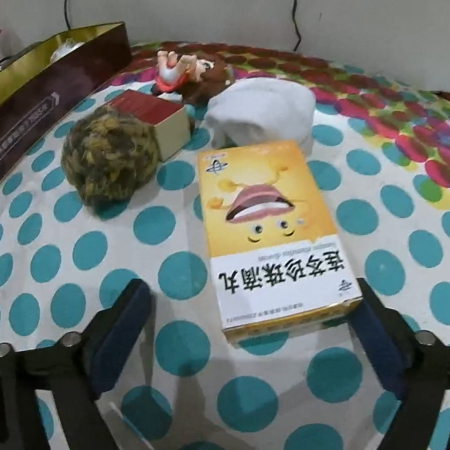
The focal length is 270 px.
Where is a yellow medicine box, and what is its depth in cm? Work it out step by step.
Position in the image: (266, 231)
Edge pixels: (207, 248), (333, 221)
Size in the image = √((333 - 207)² + (248 - 221)²) = 129 px
True size ≈ 5.0 cm
Depth = focal length · true size / size in the image = 270 · 5.0 / 129 = 10.5 cm
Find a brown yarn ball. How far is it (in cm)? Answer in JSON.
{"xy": [110, 155], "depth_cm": 12.1}
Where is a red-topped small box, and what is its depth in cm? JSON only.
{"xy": [159, 119], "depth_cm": 15.2}
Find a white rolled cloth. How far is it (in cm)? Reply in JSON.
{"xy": [262, 115], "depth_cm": 13.7}
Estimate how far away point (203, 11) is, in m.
0.28
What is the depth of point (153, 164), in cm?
15.0
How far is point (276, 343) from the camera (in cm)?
10.5
